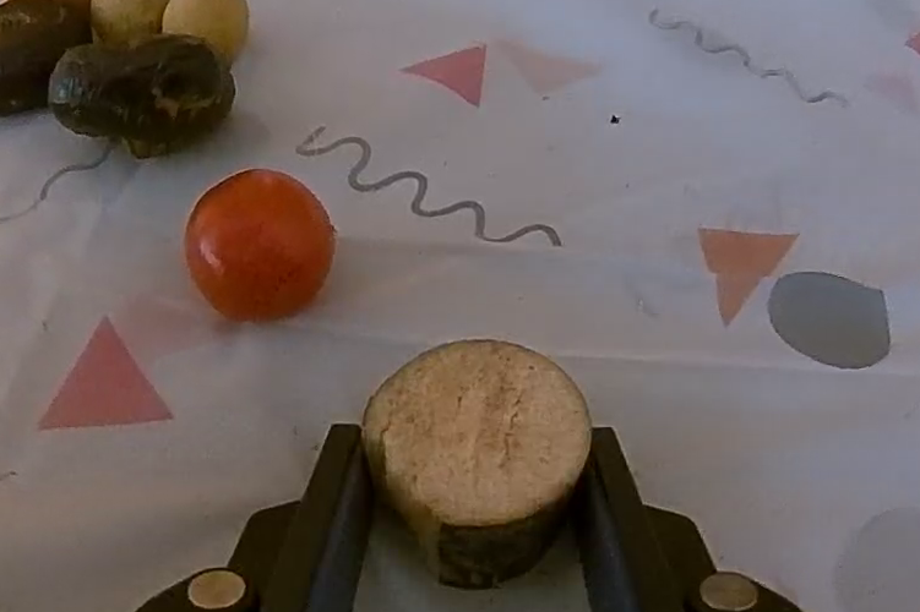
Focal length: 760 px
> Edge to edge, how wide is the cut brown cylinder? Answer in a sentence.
From the image, the width of the cut brown cylinder is estimated at 3.2 cm.
